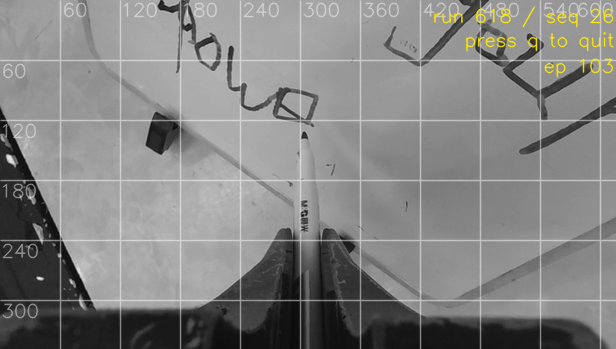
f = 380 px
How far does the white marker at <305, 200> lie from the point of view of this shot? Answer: Roughly 14.9cm
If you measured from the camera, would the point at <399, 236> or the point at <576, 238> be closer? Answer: The point at <576, 238>
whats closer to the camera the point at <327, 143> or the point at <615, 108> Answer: The point at <615, 108>
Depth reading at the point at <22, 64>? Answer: Roughly 30.4cm
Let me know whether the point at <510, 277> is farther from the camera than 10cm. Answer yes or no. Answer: Yes
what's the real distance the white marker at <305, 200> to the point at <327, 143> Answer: Roughly 6.2cm
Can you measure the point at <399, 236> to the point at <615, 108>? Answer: Roughly 12.4cm
